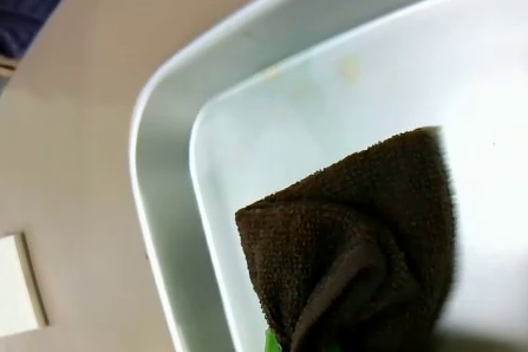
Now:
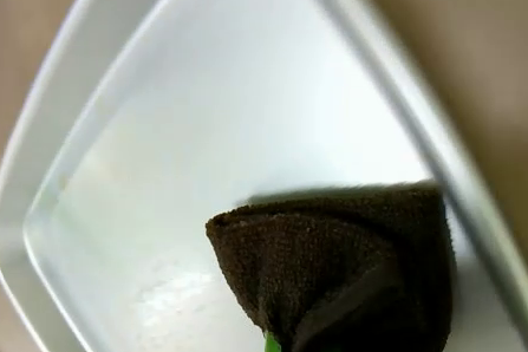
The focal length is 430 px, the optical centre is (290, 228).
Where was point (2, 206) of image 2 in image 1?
[205, 58]
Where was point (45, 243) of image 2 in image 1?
[233, 142]
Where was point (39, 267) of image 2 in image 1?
[193, 171]
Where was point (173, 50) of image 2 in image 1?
out of view
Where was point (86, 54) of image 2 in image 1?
out of view
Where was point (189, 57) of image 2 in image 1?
out of view
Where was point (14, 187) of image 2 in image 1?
[257, 36]
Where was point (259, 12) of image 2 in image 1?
out of view
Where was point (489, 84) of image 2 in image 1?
out of view
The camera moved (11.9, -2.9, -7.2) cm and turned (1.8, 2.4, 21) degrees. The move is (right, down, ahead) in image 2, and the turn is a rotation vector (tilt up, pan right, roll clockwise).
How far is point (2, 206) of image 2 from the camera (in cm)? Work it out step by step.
Same point in image 1: (205, 58)
Lens distortion: too large to triangulate
Estimated depth: about 22.3 cm
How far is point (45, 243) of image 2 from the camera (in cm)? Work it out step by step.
Same point in image 1: (233, 142)
Lens distortion: too large to triangulate
Estimated depth: about 25.0 cm
